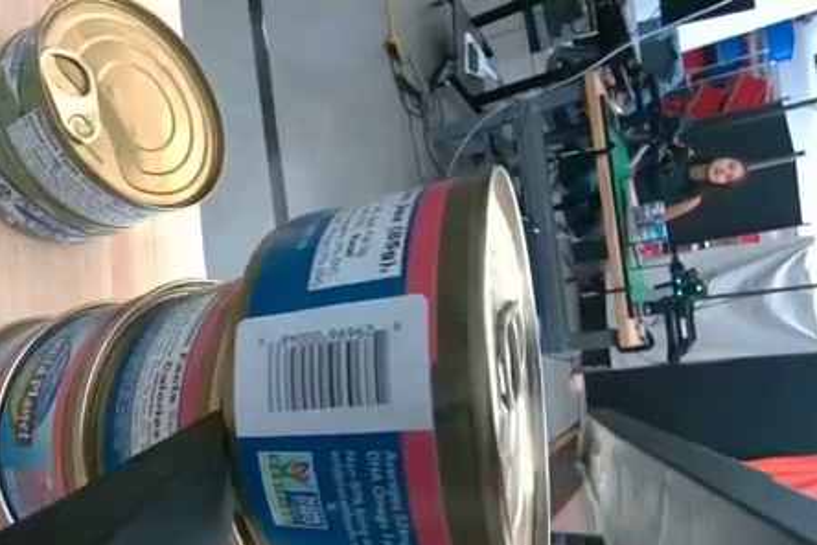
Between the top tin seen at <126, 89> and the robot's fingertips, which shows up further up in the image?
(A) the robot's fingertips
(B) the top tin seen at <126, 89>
B
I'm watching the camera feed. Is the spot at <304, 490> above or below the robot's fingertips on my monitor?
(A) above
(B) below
B
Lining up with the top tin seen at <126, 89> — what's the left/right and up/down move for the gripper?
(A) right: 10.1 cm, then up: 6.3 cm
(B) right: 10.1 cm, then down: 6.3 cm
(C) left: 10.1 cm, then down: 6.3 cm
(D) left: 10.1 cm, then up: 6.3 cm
D
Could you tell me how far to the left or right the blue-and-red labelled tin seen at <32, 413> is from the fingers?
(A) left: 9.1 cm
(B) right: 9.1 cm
A
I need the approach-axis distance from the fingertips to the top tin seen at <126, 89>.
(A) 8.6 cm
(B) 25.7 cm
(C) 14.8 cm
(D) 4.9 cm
C
